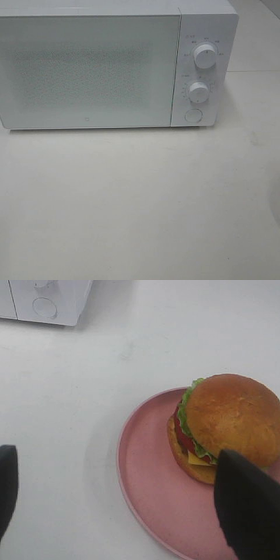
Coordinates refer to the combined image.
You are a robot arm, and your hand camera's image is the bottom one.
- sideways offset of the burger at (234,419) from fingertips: 0.106 metres right.
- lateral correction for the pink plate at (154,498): Right.
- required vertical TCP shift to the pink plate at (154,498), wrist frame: 0.164 metres down.
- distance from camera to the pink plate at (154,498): 0.352 metres.
